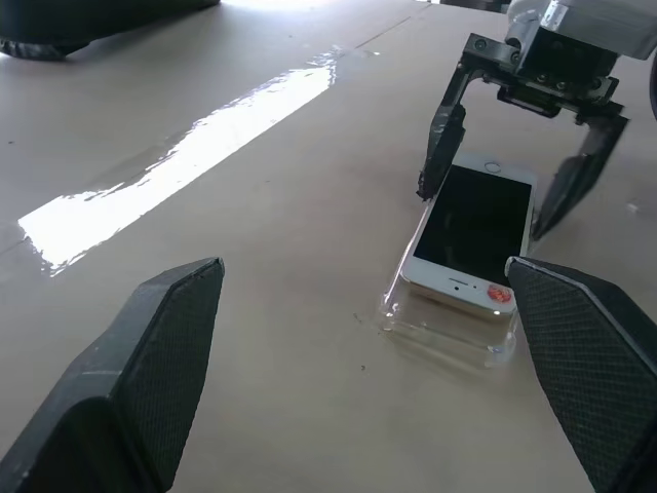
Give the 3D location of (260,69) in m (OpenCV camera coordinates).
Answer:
(-0.069, -0.180, 0.405)

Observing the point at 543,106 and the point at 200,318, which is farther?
the point at 543,106

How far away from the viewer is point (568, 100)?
21.2cm

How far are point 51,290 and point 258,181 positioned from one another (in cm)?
13.3

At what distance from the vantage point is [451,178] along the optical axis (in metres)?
0.246

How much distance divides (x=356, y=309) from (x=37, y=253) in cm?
17.6

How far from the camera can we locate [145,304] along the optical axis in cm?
7.1

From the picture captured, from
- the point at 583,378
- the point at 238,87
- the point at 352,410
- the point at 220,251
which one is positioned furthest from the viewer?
the point at 238,87

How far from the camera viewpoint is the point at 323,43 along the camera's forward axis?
18.35 inches

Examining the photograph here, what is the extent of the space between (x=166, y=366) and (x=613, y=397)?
7.4 centimetres

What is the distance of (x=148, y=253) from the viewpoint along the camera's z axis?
0.725 feet

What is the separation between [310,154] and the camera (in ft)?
0.967

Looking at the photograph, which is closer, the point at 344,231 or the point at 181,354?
the point at 181,354

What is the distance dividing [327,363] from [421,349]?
4.2 cm

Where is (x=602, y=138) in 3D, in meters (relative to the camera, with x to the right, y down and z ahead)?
(0.140, -0.056, 0.205)

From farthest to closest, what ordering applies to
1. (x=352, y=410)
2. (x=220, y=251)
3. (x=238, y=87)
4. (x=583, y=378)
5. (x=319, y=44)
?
(x=319, y=44) → (x=238, y=87) → (x=220, y=251) → (x=352, y=410) → (x=583, y=378)

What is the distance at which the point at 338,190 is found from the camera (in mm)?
264

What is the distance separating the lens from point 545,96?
0.221 meters

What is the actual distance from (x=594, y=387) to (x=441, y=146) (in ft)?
0.588

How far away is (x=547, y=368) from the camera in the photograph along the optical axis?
3.32 inches

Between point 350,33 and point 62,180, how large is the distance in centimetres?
37.9

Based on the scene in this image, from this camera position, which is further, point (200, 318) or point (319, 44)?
point (319, 44)

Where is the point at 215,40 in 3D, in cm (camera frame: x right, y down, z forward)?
(-13.3, -24.4, 47.1)
